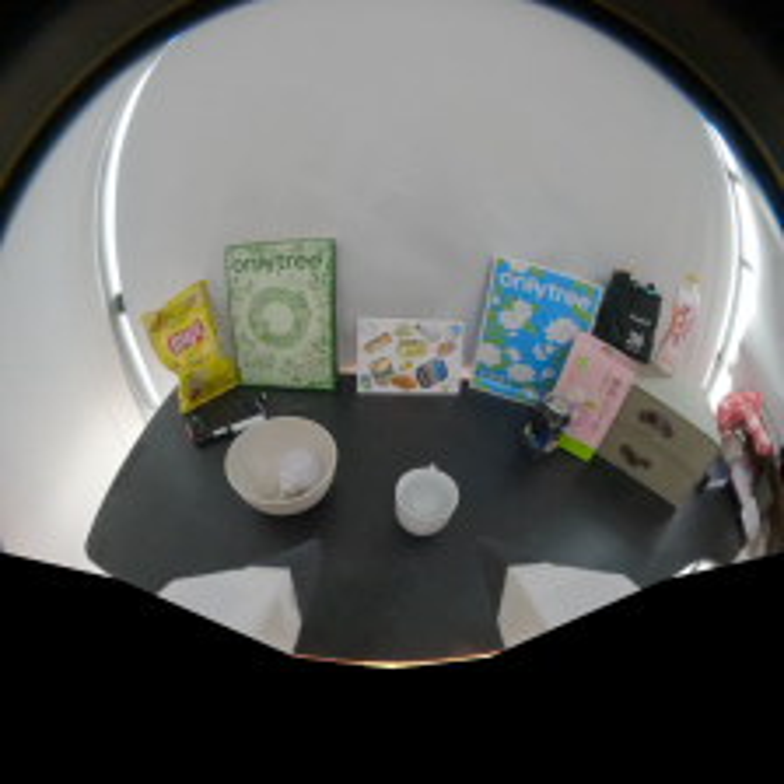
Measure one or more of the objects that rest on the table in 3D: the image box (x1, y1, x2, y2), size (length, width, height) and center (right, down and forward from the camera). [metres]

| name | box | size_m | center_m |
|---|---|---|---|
| white cup | [396, 466, 458, 536] | [0.080, 0.074, 0.070] | [0.041, 0.146, 0.358] |
| white bowl | [224, 416, 336, 514] | [0.158, 0.142, 0.067] | [-0.142, 0.113, 0.389] |

